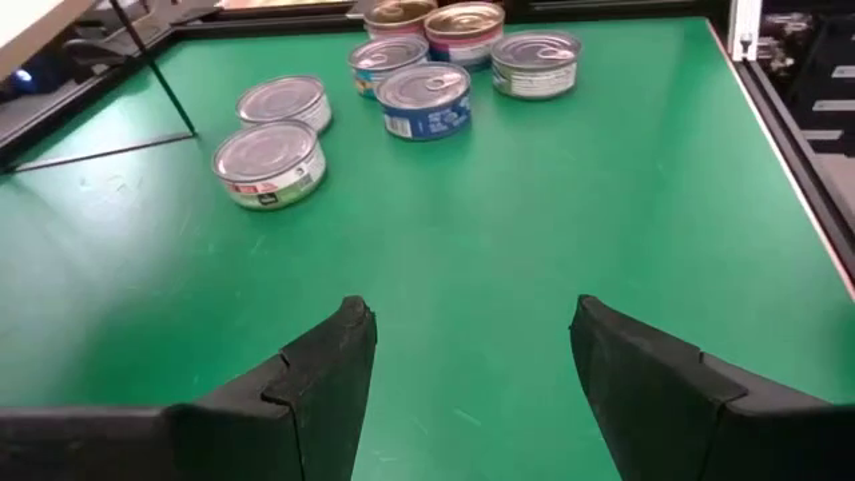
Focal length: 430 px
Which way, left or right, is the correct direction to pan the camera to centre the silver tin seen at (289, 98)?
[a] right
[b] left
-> b
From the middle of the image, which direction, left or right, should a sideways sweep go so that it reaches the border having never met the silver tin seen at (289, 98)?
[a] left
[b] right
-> b
